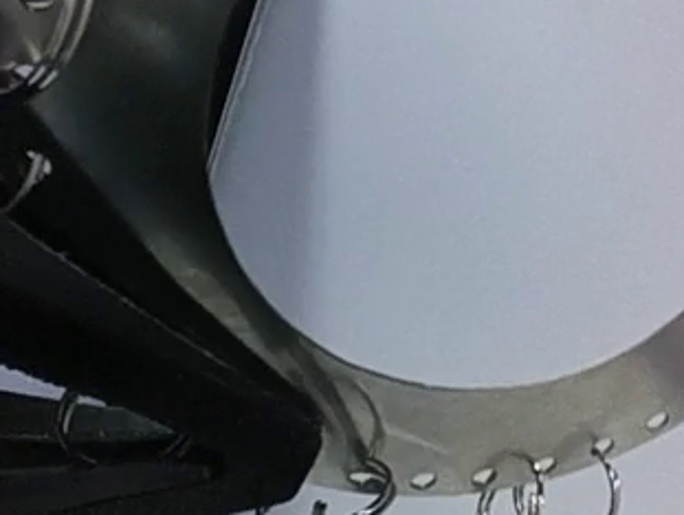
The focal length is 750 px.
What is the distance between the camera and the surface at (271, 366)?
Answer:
0.117 meters
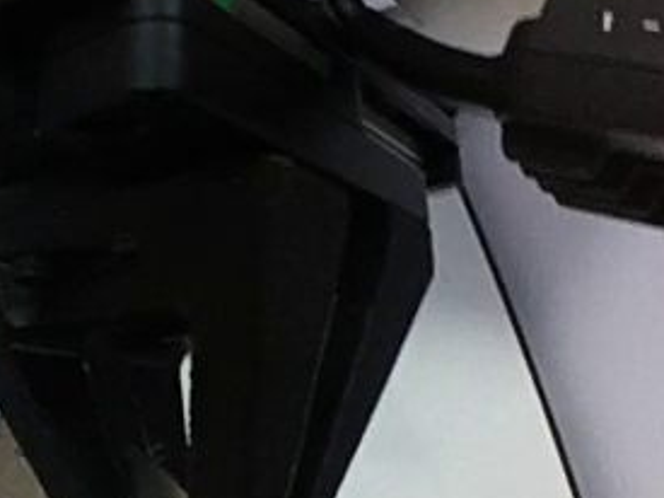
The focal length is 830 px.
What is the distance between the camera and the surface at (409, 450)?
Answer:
0.570 meters
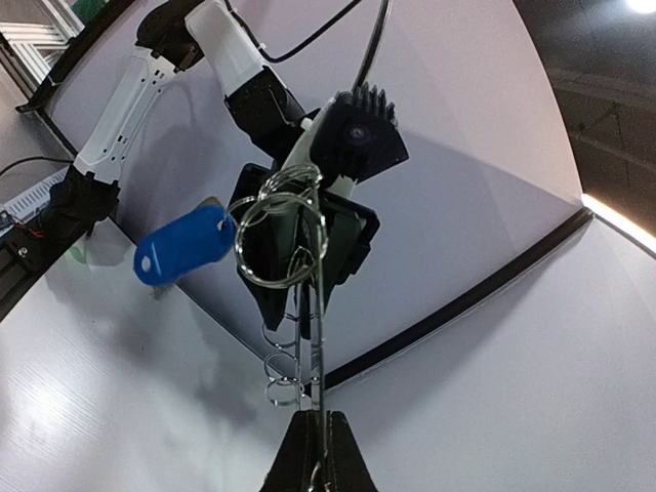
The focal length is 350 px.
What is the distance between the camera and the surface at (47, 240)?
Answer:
0.442 meters
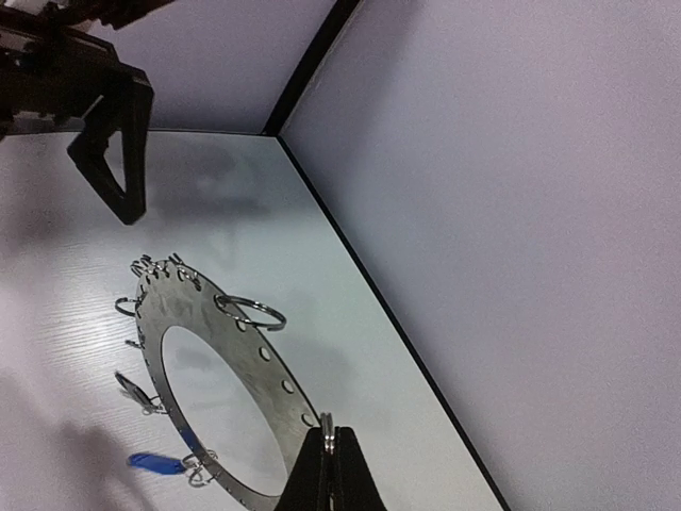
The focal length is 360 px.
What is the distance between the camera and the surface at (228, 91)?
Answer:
0.714 meters
